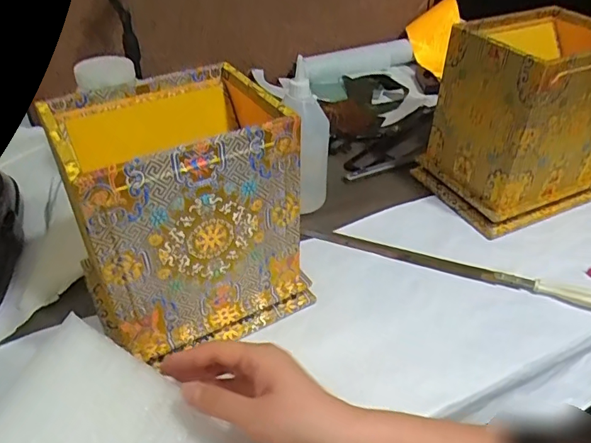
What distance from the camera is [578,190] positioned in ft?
2.14

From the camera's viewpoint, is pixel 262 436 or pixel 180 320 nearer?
pixel 262 436

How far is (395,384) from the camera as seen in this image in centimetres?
47.6

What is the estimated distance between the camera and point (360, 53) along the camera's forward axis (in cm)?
101.0

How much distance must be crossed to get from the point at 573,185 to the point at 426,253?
0.754 feet

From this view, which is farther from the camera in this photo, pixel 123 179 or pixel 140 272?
pixel 140 272

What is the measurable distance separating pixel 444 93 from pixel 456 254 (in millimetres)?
216

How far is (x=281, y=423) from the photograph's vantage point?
342 millimetres

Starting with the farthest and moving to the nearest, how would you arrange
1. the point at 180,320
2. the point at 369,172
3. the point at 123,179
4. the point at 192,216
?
the point at 369,172, the point at 180,320, the point at 192,216, the point at 123,179

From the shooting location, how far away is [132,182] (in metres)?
0.35

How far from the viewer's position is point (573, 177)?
63.4cm

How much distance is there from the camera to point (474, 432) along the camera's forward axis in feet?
1.22

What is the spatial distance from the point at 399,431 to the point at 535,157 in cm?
37.7

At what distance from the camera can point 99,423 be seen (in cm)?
33.9

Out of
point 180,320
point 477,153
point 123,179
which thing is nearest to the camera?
point 123,179

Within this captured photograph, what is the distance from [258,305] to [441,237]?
10.39 inches

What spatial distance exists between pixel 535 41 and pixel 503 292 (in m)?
0.37

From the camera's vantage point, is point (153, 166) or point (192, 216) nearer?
point (153, 166)

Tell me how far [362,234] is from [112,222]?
13.43 inches

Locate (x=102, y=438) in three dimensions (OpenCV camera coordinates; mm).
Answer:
(-133, 150, 335)

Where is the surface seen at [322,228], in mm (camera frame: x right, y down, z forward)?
(36, 9, 650)

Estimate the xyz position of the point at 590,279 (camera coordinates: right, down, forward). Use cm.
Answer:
(33.7, 6.6, 55.5)

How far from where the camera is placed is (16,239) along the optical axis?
589 millimetres
